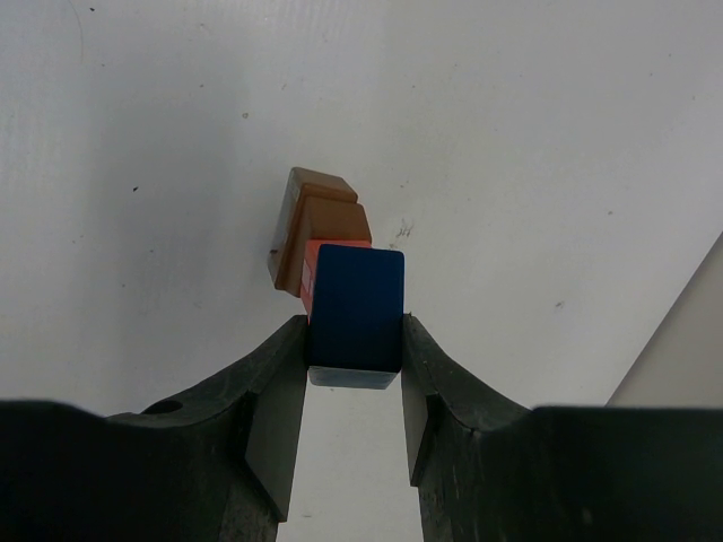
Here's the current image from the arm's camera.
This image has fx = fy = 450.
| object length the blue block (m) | 0.047 |
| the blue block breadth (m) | 0.028 |
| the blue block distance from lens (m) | 0.141 |
